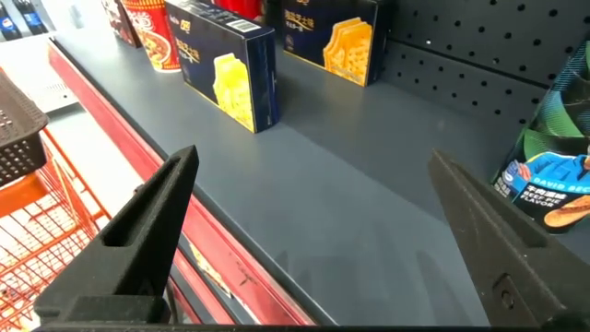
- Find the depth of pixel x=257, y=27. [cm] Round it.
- 28 centimeters
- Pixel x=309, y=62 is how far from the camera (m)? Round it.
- 0.45 meters
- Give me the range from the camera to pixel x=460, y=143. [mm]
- 314 millimeters
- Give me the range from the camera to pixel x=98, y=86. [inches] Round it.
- 16 inches
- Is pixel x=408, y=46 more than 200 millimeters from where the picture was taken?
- yes
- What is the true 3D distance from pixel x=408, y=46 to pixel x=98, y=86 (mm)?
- 414 millimeters
